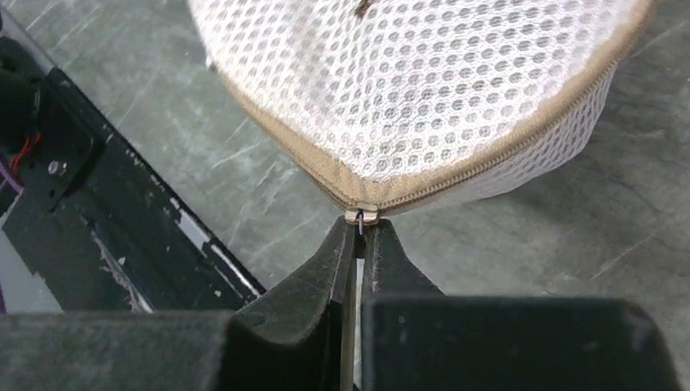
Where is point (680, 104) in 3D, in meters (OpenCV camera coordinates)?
(0.157, -0.042, 0.214)

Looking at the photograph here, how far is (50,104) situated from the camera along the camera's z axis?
16.62 inches

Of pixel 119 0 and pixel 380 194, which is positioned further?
pixel 119 0

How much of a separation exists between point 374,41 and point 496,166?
52 millimetres

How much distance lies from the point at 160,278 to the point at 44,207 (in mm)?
138

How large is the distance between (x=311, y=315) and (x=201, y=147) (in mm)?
294

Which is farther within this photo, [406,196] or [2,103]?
[2,103]

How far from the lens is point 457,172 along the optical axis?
0.128m

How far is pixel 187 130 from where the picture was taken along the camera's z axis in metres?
0.359

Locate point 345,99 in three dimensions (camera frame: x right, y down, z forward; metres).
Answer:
(0.000, -0.028, 0.143)

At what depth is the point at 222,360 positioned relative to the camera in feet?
0.113

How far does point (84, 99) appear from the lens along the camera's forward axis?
42.0 cm

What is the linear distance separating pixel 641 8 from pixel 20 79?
458 mm

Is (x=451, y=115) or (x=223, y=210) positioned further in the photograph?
(x=223, y=210)

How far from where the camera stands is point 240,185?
1.074ft

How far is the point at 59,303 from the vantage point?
380 mm

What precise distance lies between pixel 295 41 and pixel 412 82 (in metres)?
0.041

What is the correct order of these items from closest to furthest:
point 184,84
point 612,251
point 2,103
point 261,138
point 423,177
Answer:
1. point 423,177
2. point 612,251
3. point 261,138
4. point 184,84
5. point 2,103

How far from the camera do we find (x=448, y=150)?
0.129 m

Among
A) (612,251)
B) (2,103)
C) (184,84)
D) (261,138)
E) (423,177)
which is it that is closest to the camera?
(423,177)

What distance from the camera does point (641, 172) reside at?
0.714 ft

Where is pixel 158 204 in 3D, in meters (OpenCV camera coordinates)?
(-0.130, 0.006, 0.357)

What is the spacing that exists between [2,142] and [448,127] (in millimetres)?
415
